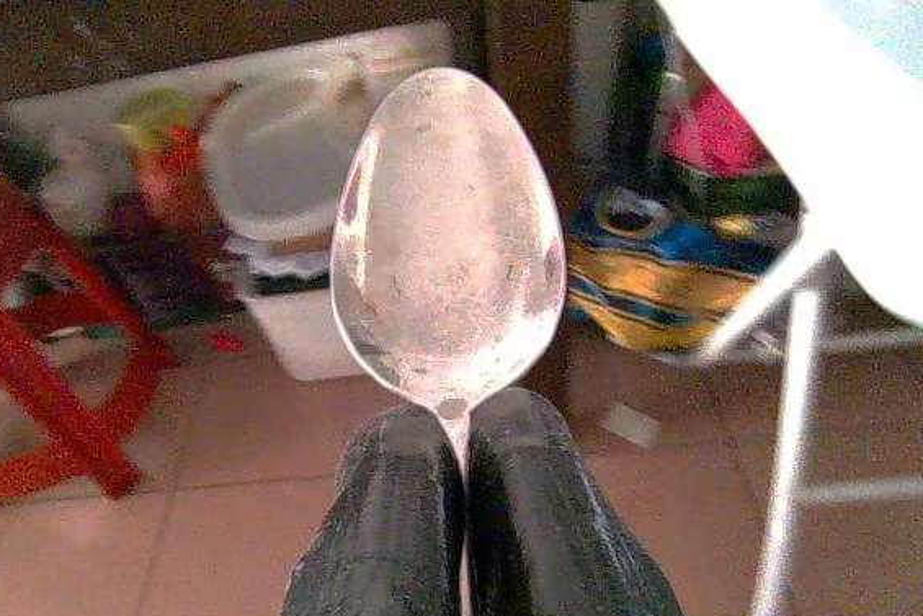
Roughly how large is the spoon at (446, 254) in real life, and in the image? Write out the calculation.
Physical size ≈ 5.1 cm
Edges: (374, 377), (521, 128)
Size in the image = sqrt((521 - 374)^2 + (377 - 128)^2) = 289 px
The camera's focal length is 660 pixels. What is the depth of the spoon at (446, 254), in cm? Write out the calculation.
Depth = focal length * physical size / size in the image = 660 * 5.1 / 289 = 11.6 cm
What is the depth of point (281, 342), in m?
1.067
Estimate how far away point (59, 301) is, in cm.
113.1
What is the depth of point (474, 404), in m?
0.104
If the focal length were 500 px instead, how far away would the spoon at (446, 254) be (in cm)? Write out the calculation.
Depth = focal length * physical size / size in the image = 500 * 5.1 / 289 = 8.8 cm
